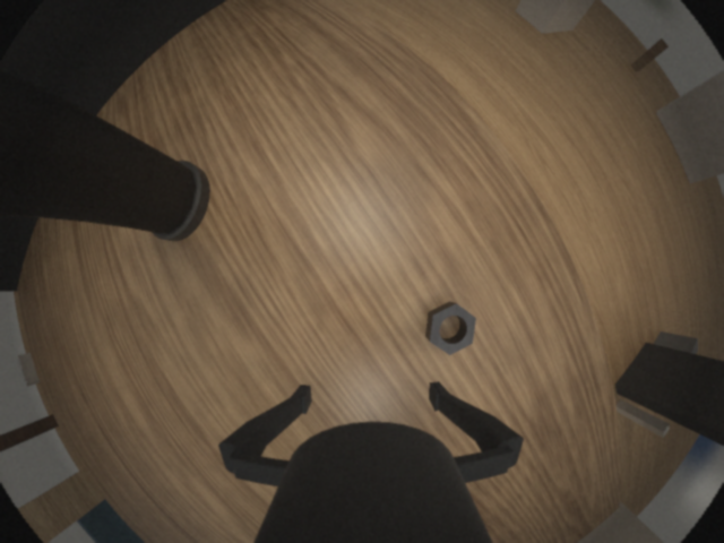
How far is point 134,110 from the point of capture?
0.815 ft

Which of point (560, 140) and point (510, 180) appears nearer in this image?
point (510, 180)

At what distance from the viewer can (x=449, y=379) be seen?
8.72 inches

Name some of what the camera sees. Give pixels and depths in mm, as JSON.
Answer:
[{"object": "nut", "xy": [462, 333], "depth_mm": 211}]

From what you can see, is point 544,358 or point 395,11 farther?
point 395,11

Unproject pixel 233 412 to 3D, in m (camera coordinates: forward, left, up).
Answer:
(0.231, 0.140, -0.153)

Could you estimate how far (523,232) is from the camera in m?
0.22

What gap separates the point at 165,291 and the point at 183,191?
0.12 metres

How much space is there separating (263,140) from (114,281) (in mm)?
279

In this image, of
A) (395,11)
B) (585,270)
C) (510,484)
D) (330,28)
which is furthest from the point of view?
(395,11)

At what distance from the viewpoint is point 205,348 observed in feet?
0.77

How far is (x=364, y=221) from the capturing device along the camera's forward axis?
22.8 cm

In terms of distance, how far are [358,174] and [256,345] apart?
188 mm

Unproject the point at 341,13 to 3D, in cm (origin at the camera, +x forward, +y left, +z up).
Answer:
(23.4, 2.9, 36.0)

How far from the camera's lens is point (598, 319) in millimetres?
907

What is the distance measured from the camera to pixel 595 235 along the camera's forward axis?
0.92m

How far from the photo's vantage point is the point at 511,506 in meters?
0.21

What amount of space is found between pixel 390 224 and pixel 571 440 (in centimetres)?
36.4
